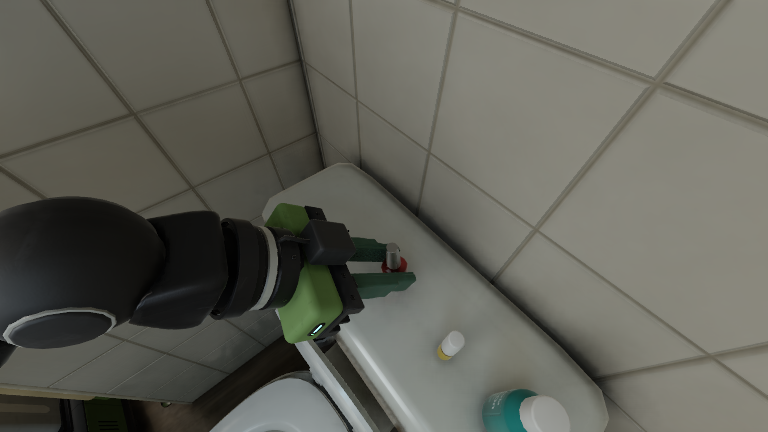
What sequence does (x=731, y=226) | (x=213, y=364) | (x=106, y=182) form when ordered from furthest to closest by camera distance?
(x=213, y=364) → (x=106, y=182) → (x=731, y=226)

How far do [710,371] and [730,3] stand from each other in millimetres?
258

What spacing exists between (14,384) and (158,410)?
25.07 inches

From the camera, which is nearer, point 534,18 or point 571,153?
point 534,18

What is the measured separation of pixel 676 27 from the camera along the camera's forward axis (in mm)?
143

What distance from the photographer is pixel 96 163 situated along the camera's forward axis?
0.394 metres

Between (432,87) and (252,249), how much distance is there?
0.235 m

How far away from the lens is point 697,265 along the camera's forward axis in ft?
0.621

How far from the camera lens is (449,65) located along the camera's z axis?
260 millimetres

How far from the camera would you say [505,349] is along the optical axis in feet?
1.047

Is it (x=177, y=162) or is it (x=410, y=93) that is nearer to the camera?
(x=410, y=93)

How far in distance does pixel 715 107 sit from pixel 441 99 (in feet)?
0.637

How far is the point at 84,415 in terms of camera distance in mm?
794

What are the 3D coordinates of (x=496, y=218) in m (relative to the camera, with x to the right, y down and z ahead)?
(0.129, 0.003, 0.316)

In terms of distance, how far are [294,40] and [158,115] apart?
0.784 feet

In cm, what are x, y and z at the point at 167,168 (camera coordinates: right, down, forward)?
(-35.9, -7.9, 45.9)

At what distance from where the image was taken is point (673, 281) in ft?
0.676

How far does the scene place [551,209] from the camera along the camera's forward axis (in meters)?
0.256

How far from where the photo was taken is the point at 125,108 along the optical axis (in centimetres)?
37.6

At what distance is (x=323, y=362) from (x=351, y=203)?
0.750 feet

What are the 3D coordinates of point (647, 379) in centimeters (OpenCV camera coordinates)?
(25.6, 15.9, 26.9)

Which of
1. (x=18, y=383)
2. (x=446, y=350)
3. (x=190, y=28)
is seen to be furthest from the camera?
(x=18, y=383)

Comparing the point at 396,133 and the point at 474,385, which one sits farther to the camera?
the point at 396,133
